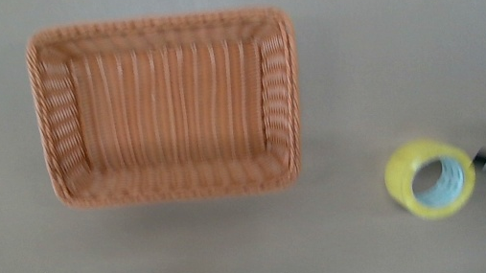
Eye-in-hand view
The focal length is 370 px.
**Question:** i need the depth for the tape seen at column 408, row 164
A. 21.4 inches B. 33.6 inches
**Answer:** A

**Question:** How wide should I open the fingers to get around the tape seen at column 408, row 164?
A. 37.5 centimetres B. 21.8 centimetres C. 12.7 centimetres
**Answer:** C

